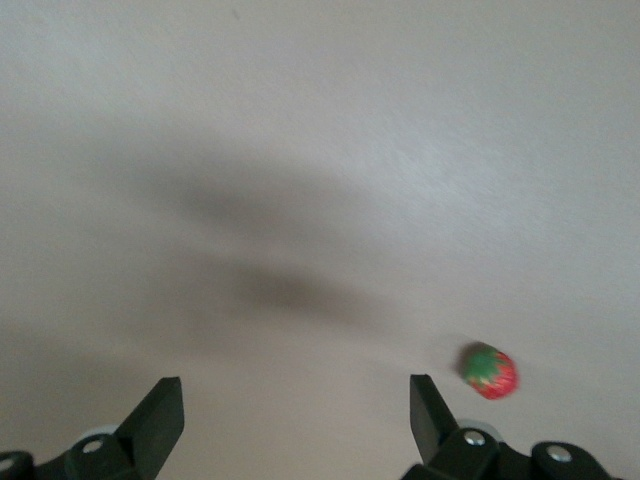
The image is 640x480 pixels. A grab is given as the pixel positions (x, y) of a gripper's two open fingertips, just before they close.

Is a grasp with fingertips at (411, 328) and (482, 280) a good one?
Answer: No

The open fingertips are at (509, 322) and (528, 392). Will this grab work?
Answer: No

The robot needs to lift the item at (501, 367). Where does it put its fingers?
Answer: [[453, 389], [519, 344]]

